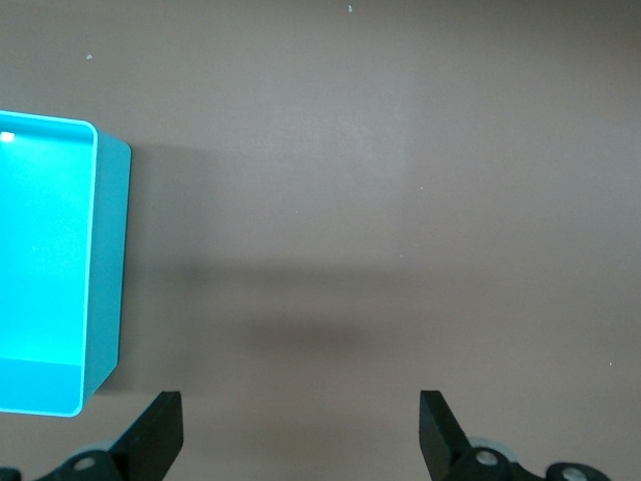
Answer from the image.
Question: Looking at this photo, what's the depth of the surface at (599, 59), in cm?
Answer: The camera is separated from the surface at (599, 59) by 49.2 cm.

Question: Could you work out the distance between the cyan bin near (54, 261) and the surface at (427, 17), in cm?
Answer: The direct distance between the cyan bin near (54, 261) and the surface at (427, 17) works out to 55.1 cm.

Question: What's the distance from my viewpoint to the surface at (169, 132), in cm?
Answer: From the lens, the surface at (169, 132) is about 49.3 cm away.

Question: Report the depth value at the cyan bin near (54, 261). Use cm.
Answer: The z-distance from the camera to the cyan bin near (54, 261) is 51.1 cm.

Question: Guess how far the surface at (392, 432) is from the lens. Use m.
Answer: The camera is separated from the surface at (392, 432) by 0.561 m.

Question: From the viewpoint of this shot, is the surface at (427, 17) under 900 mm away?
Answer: Yes

